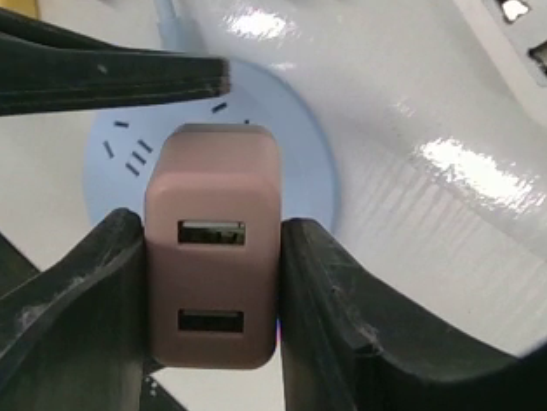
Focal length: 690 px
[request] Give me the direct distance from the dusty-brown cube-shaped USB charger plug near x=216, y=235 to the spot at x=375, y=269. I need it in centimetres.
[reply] 15.8 cm
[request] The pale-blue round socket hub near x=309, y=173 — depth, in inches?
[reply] 9.9 in
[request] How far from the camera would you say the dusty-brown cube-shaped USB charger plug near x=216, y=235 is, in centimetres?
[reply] 12.8 cm
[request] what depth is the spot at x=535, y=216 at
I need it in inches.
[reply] 9.7 in
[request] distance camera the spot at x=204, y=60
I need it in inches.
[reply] 5.7 in
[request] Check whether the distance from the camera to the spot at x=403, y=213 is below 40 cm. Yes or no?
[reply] Yes
